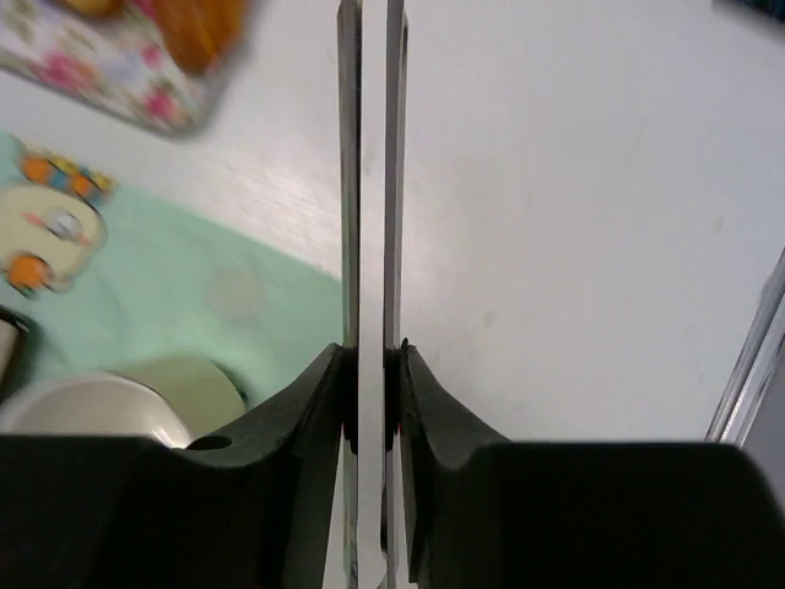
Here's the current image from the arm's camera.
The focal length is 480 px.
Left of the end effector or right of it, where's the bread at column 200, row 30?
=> left
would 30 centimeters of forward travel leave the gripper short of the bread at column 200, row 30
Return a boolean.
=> False
